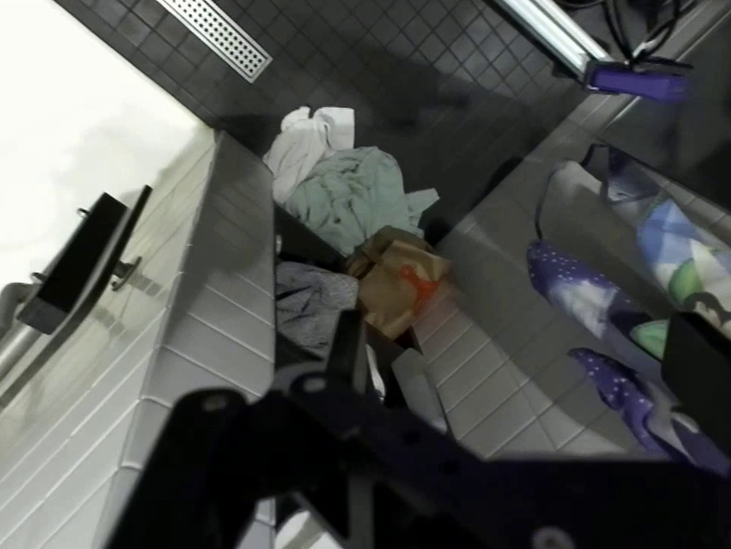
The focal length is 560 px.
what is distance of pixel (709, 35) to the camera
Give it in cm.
120.1 centimetres

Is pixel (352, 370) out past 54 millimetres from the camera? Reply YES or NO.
YES

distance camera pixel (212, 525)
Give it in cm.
8.5 centimetres

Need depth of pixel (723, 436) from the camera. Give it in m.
0.126 metres

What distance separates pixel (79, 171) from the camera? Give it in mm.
1301 millimetres

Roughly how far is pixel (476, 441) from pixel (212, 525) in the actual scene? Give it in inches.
38.0 inches

